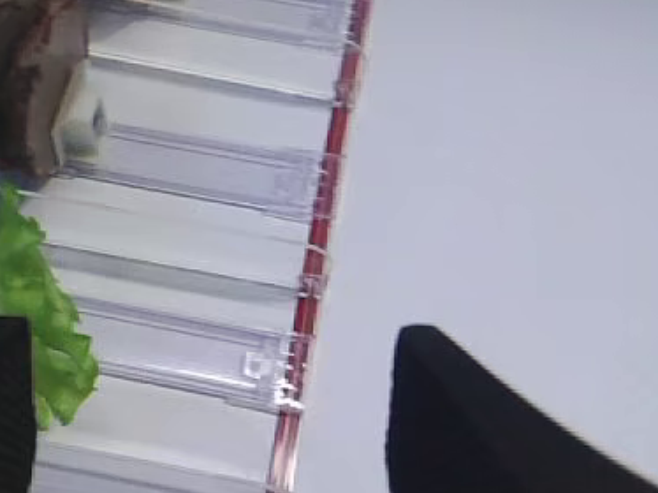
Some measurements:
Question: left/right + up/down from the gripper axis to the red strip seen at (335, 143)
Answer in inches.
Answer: right by 2.5 inches and down by 3.2 inches

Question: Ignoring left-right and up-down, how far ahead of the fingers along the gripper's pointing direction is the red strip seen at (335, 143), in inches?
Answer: 13.4 inches

